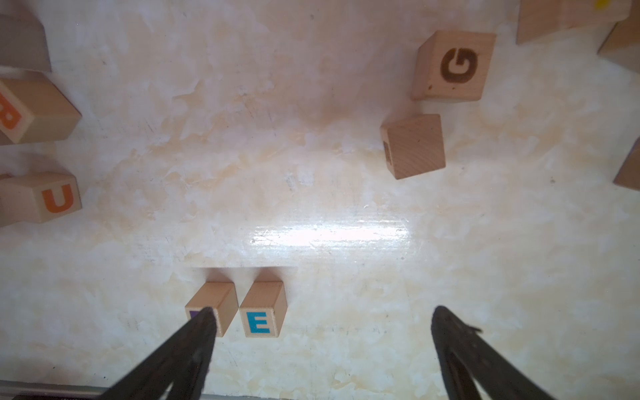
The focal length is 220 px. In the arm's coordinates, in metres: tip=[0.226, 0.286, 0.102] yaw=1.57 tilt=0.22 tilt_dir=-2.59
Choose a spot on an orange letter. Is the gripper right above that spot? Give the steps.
Orange letter: at (54, 209)
Going straight down, the gripper lands at: (335, 227)
Error right in the picture ≈ -0.229 m
Error up in the picture ≈ 0.013 m
Picture right, in the arm's axes = (cos(yaw), sin(yaw)) = (cos(1.57), sin(1.57)) = (0.001, 1.000)
Picture up, in the arm's axes = (-sin(yaw), cos(yaw)) = (-1.000, 0.001)
Move = error right · picture right + error up · picture up = -0.229 · (0.001, 1.000) + 0.013 · (-1.000, 0.001) = (-0.013, -0.229) m
Goal = tip + move = (0.226, 0.286) + (-0.013, -0.229) = (0.213, 0.057) m
Distance to move = √((-0.013)² + (-0.229)²) = 0.229 m
Lined up (within 0.02 m)? 0.229 ≥ 0.02, so no
